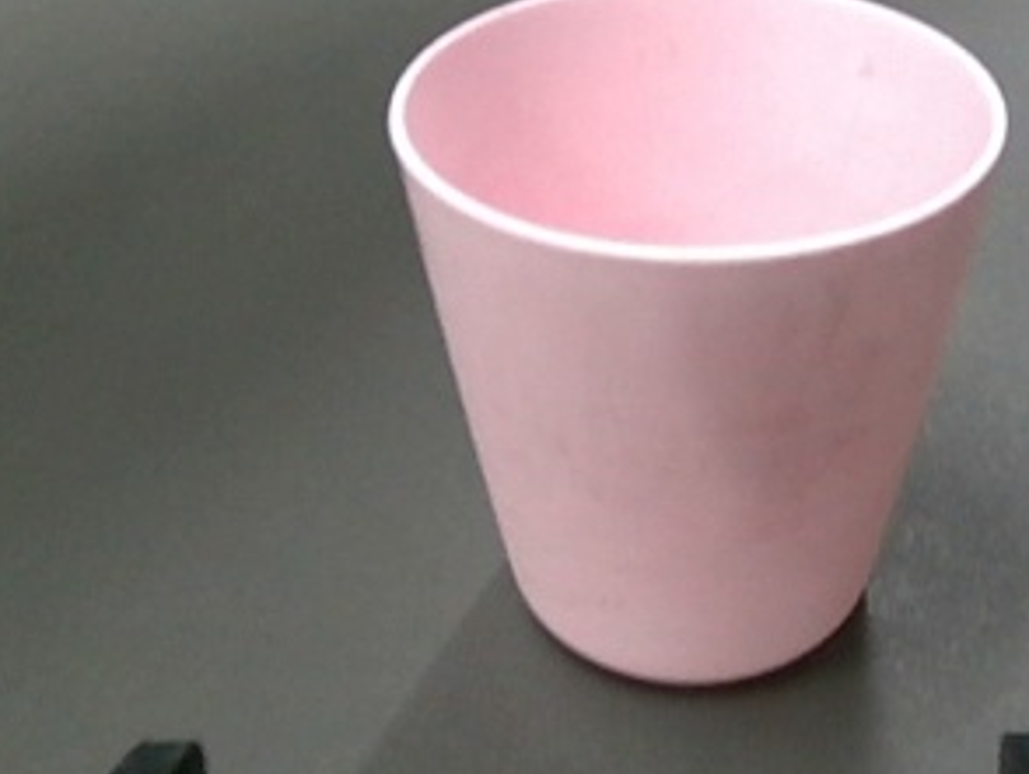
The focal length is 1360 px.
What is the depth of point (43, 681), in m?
0.196
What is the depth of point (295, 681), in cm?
19.7
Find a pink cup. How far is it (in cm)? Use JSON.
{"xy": [698, 194], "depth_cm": 21.0}
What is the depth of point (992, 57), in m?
0.373
